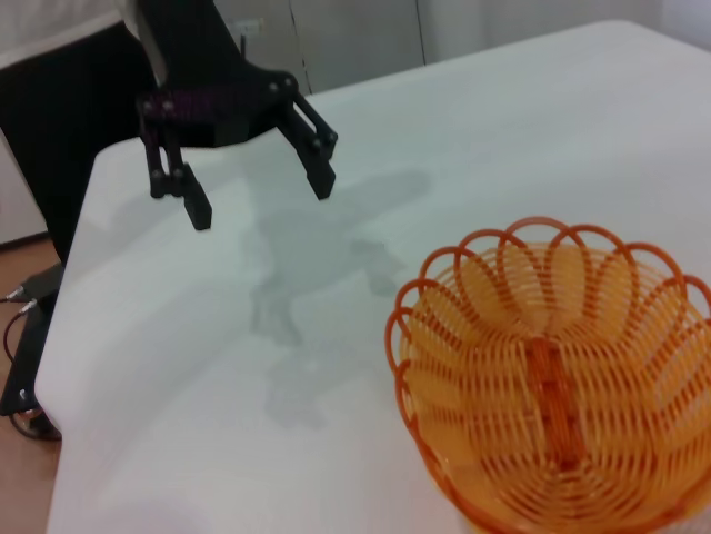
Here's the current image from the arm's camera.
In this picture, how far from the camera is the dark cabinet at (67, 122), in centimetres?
117.3 centimetres
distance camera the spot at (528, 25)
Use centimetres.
123.4 centimetres
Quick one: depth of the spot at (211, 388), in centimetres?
36.7 centimetres
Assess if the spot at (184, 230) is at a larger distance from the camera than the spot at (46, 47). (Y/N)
N
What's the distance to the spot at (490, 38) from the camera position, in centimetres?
141.4 centimetres
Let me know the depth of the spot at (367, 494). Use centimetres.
29.6 centimetres
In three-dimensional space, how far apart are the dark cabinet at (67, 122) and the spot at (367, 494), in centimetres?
107.5 centimetres
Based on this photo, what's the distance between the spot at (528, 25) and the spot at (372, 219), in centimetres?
89.6 centimetres
